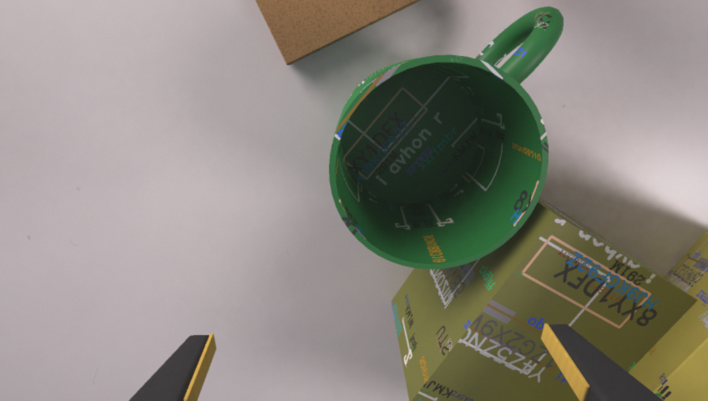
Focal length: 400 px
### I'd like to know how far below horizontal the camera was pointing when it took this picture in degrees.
around 71 degrees

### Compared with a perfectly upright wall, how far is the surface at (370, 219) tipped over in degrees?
around 1 degree

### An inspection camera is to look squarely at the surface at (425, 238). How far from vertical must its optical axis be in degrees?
around 89 degrees

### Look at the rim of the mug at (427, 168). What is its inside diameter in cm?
around 7.7cm

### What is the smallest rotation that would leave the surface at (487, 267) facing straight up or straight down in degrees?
around 90 degrees

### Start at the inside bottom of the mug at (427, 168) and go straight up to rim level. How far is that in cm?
around 7.1cm

